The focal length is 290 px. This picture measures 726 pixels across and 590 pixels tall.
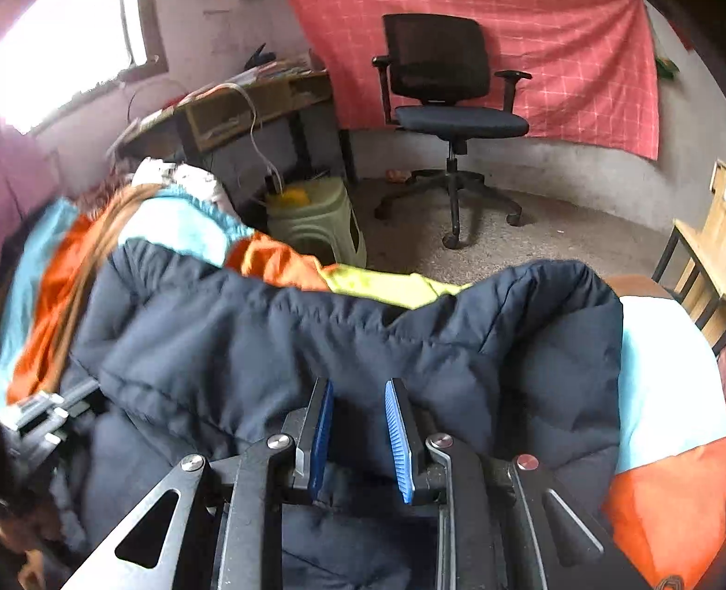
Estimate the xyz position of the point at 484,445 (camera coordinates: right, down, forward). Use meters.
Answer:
(0.051, 0.062, 0.100)

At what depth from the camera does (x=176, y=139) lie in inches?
20.60

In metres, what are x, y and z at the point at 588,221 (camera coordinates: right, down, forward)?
(1.201, -0.417, 1.139)

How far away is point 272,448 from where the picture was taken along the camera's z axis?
0.225 feet

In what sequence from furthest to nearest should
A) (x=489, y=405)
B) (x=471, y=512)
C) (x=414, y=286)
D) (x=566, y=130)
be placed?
(x=566, y=130), (x=414, y=286), (x=489, y=405), (x=471, y=512)

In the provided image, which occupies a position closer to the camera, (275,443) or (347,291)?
(275,443)

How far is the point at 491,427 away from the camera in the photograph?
0.104 meters

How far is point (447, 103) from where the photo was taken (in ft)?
3.536

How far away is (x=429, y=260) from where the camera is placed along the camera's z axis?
103.3 centimetres

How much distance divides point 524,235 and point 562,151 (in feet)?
2.016

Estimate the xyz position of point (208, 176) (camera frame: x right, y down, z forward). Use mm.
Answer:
(-323, -255, 503)

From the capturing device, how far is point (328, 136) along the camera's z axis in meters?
1.500

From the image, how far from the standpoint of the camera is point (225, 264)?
1.059ft

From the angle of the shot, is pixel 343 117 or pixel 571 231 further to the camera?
pixel 343 117

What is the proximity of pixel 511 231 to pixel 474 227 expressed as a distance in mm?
171

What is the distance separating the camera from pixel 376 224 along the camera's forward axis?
49.09 inches

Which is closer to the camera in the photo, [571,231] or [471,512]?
[471,512]

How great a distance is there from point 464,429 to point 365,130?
5.398 feet

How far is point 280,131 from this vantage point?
1.397 m

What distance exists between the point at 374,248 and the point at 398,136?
2.471 feet

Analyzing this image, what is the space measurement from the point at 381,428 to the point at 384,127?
152.1 cm

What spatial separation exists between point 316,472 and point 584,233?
1.531 metres

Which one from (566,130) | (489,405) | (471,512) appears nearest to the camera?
(471,512)
